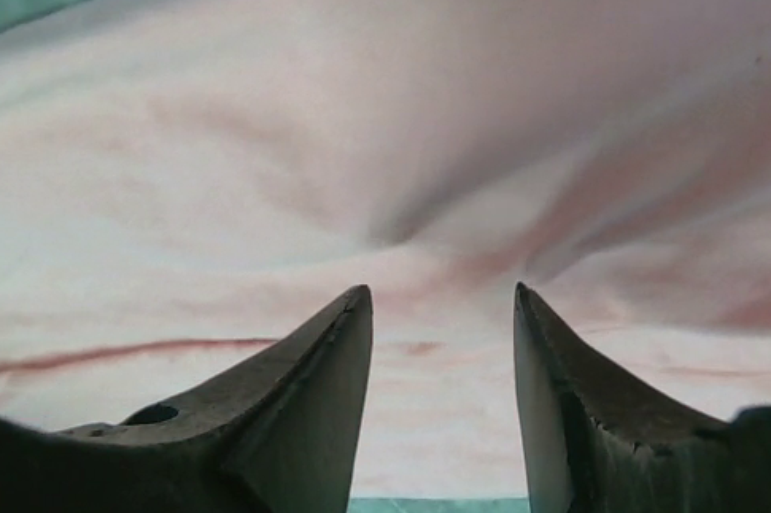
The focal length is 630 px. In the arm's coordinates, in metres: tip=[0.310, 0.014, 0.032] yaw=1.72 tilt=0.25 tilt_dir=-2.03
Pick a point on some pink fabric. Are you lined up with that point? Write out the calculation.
Pink fabric: at (638, 80)
Spot straight below the gripper: (460, 239)
Gap right in the picture ≈ 0.037 m
Gap up in the picture ≈ 0.050 m
Picture right, in the arm's axes = (cos(yaw), sin(yaw)) = (cos(1.72), sin(1.72)) = (-0.149, 0.989)
Picture up, in the arm's axes = (-sin(yaw), cos(yaw)) = (-0.989, -0.149)
Move = gap right × picture right + gap up × picture up = 0.037 × (-0.149, 0.989) + 0.050 × (-0.989, -0.149) = (-0.055, 0.029) m
New position = tip + move = (0.310, 0.014) + (-0.055, 0.029) = (0.255, 0.043) m
Length of the move = √((-0.055)² + 0.029²) = 0.062 m
Lined up (within 0.02 m)? 0.062 ≥ 0.02, so no
